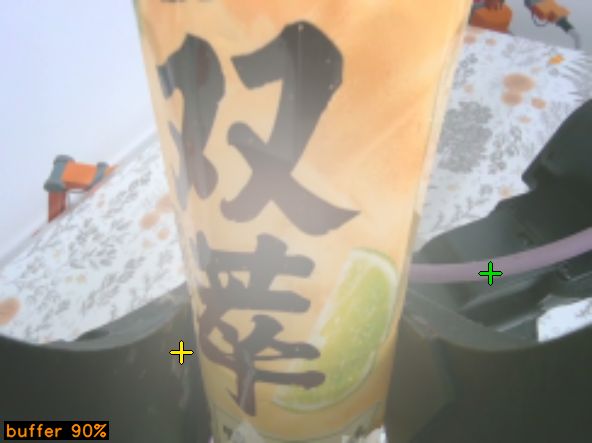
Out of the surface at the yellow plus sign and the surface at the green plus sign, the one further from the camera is the surface at the green plus sign.
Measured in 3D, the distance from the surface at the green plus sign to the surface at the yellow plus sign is 12.9 cm.
